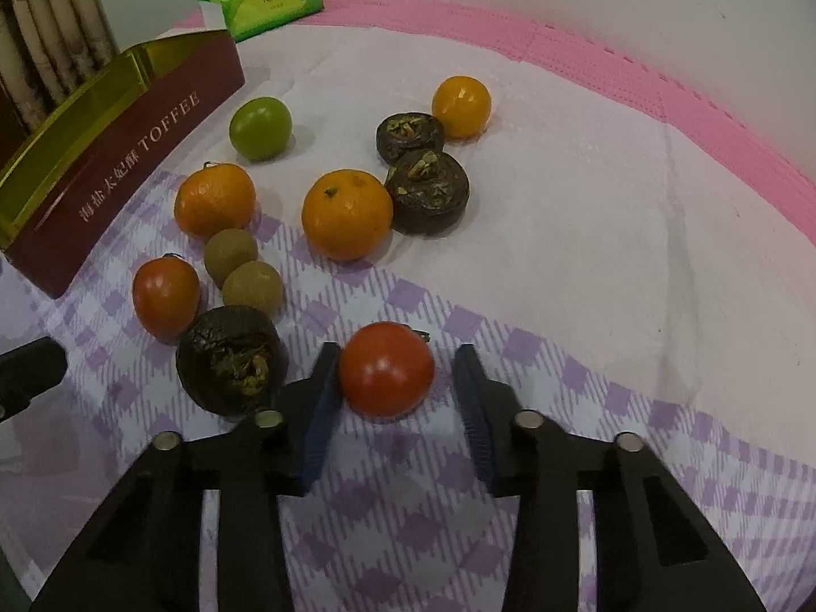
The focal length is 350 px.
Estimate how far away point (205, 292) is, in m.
0.144
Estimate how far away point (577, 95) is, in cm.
23.9
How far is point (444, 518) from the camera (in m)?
0.097
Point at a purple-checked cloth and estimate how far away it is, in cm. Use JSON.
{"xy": [396, 529], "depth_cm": 9.5}
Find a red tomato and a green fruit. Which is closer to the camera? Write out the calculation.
Red tomato: pixel (387, 363), depth: about 10.3 cm
Green fruit: pixel (260, 124), depth: about 17.0 cm
Depths: 10.3 < 17.0
Closer to the camera: red tomato
